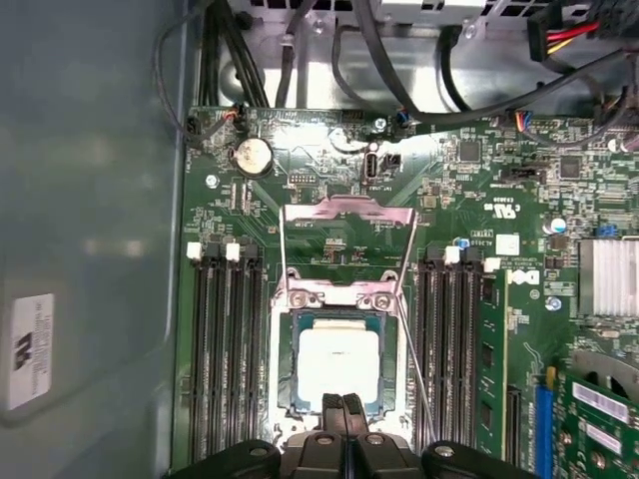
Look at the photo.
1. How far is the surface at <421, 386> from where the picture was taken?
21.7 cm
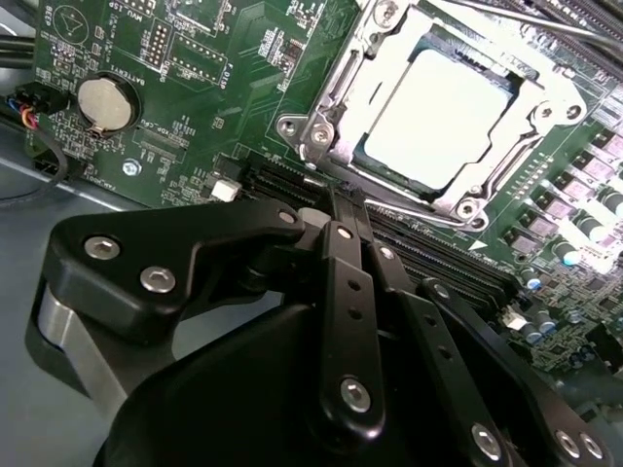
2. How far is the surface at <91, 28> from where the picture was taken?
13.6 cm
